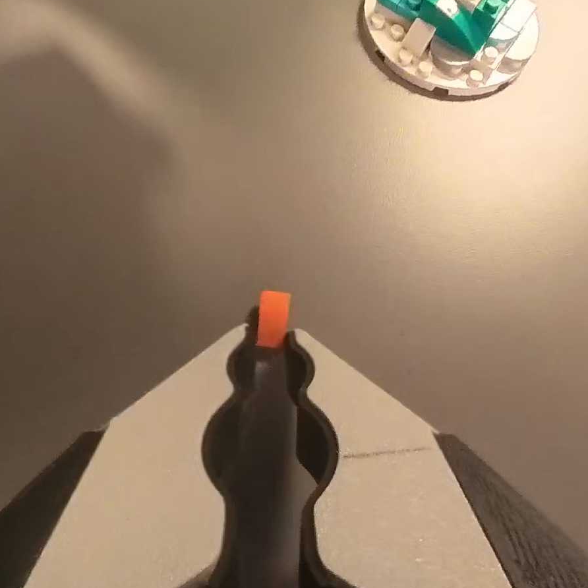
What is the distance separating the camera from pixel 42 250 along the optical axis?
16.1cm

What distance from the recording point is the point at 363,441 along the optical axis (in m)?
0.091

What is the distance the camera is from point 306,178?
18.2 cm

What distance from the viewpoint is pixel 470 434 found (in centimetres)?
15.0

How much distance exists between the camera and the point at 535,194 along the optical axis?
0.189 m

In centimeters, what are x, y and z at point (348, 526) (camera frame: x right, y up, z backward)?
(0.8, -3.5, -7.3)

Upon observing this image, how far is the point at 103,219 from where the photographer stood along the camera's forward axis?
0.549ft

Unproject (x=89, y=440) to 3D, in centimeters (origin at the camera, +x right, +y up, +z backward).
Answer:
(-3.7, -2.7, -9.0)

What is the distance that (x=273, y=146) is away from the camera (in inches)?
7.34

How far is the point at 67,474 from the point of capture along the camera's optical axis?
0.082 meters

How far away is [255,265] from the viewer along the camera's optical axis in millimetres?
166
